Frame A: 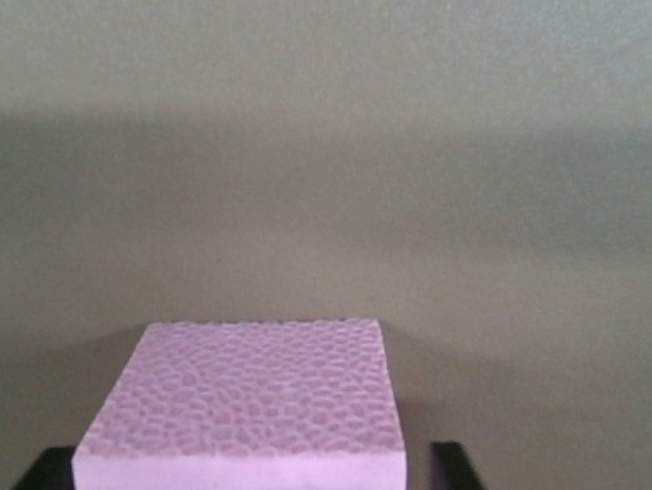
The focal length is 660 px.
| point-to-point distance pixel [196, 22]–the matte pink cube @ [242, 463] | 0.098 metres |
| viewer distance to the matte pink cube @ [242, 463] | 0.117 metres |
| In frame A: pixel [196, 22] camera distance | 0.151 metres |
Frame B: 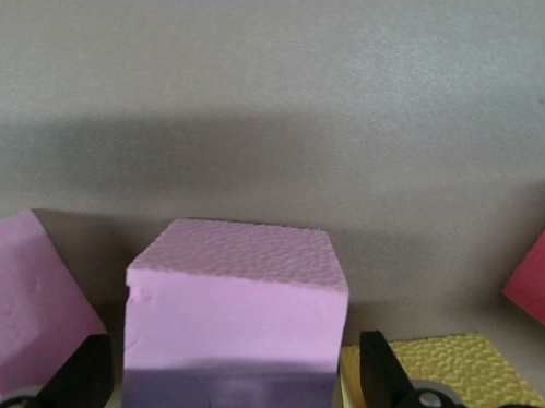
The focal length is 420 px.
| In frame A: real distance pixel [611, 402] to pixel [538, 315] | 0.033 metres |
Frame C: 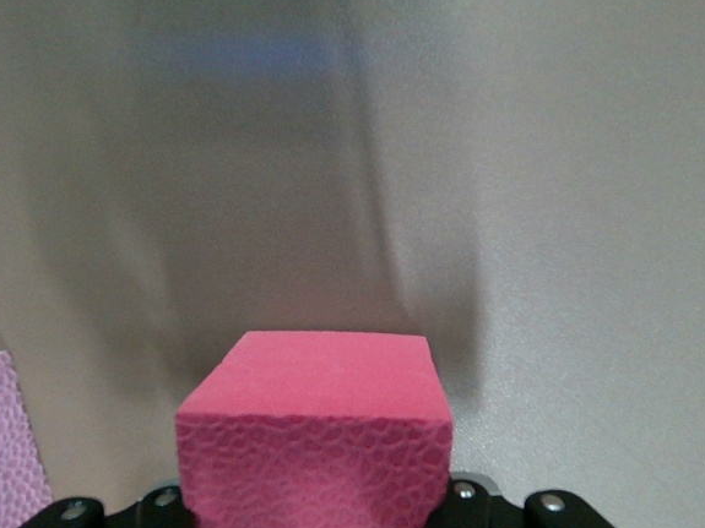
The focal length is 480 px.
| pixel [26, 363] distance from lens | 0.167 metres |
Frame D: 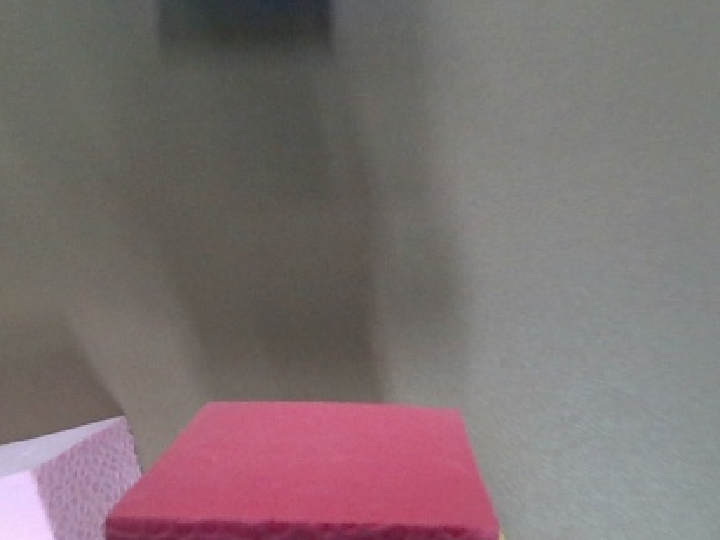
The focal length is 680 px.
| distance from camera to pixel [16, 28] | 0.245 metres |
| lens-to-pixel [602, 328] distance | 0.228 metres |
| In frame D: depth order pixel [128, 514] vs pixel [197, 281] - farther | pixel [197, 281] |
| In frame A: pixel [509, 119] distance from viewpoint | 0.159 metres |
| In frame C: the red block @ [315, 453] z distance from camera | 0.101 metres |
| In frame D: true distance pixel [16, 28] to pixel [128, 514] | 0.209 metres |
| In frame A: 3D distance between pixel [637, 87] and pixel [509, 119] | 0.031 metres |
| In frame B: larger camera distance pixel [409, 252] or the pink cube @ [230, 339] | pixel [409, 252] |
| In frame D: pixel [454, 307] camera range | 0.233 metres |
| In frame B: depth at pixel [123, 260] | 0.174 metres |
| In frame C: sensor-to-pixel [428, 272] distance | 0.156 metres |
